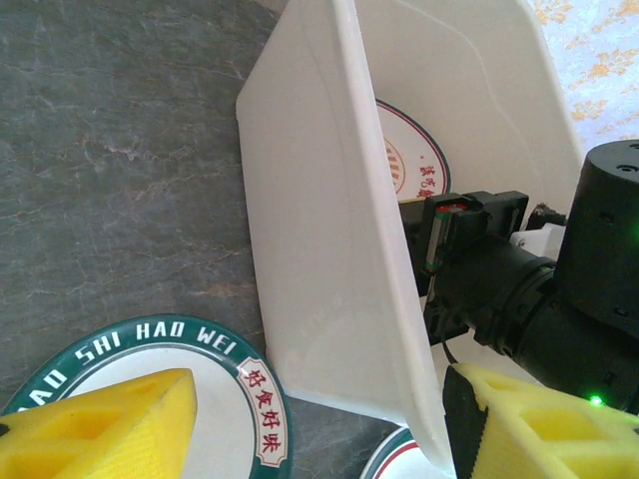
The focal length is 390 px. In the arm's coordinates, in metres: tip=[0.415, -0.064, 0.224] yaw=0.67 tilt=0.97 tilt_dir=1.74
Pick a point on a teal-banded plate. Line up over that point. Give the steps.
Teal-banded plate: at (243, 439)
Spot straight below the gripper: (141, 387)
Error right in the picture: about 0.072 m
Error up in the picture: about -0.035 m
Picture right, in the arm's axes = (cos(yaw), sin(yaw)) = (cos(0.67), sin(0.67)) = (0.784, 0.621)
Picture up, in the arm's axes = (-sin(yaw), cos(yaw)) = (-0.621, 0.784)
Move = error right * picture right + error up * picture up = 0.072 * (0.784, 0.621) + (-0.035) * (-0.621, 0.784) = (0.078, 0.017) m
New position = tip + move = (0.415, -0.064) + (0.078, 0.017) = (0.493, -0.047) m
Length of the move = sqrt(0.078^2 + 0.017^2) = 0.080 m
Already lined up (within 0.02 m)? 0.080 >= 0.02, so no
